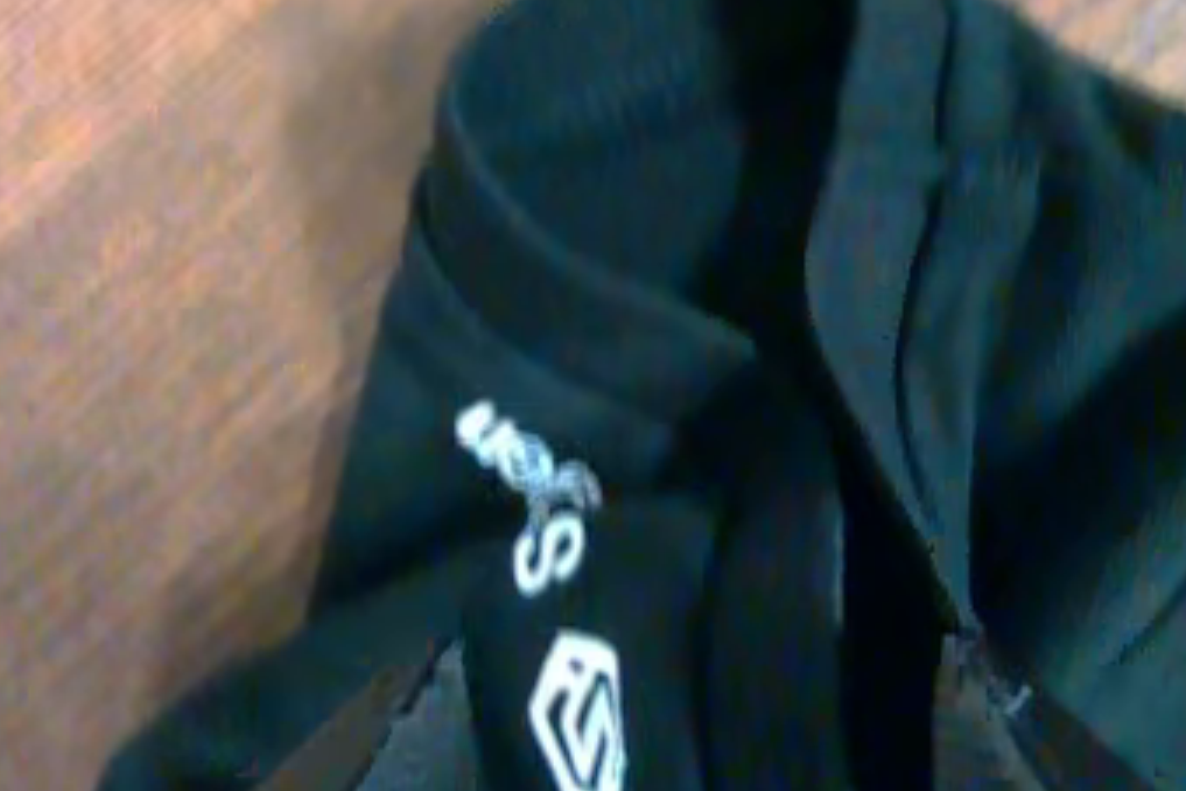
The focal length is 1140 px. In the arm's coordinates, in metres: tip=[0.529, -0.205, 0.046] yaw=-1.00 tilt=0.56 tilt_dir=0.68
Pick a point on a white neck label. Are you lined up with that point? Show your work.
White neck label: at (575, 722)
Where the gripper would land: (720, 619)
Offset right in the image: about -0.017 m
Offset up in the image: about -0.012 m
Image right, in the arm's axes = (cos(yaw), sin(yaw)) = (cos(-1.00), sin(-1.00)) = (0.540, -0.841)
Image up, in the arm's axes = (-sin(yaw), cos(yaw)) = (0.841, 0.540)
Move = offset right * image right + offset up * image up = -0.017 * (0.540, -0.841) + (-0.012) * (0.841, 0.540) = (-0.019, 0.008) m
Target = tip + move = (0.529, -0.205) + (-0.019, 0.008) = (0.510, -0.197) m
Length of the move = sqrt((-0.019)^2 + 0.008^2) = 0.021 m
Lined up (within 0.02 m)? 0.021 >= 0.02, so no
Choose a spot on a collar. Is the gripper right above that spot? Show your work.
Collar: at (641, 183)
Where the gripper would land: (720, 619)
Offset right in the image: about -0.011 m
Offset up in the image: about 0.051 m
Image right, in the arm's axes = (cos(yaw), sin(yaw)) = (cos(-1.00), sin(-1.00)) = (0.540, -0.841)
Image up, in the arm's axes = (-sin(yaw), cos(yaw)) = (0.841, 0.540)
Move = offset right * image right + offset up * image up = -0.011 * (0.540, -0.841) + 0.051 * (0.841, 0.540) = (0.037, 0.037) m
Target = tip + move = (0.529, -0.205) + (0.037, 0.037) = (0.566, -0.168) m
Length of the move = sqrt(0.037^2 + 0.037^2) = 0.052 m
Lined up (within 0.02 m)? 0.052 >= 0.02, so no
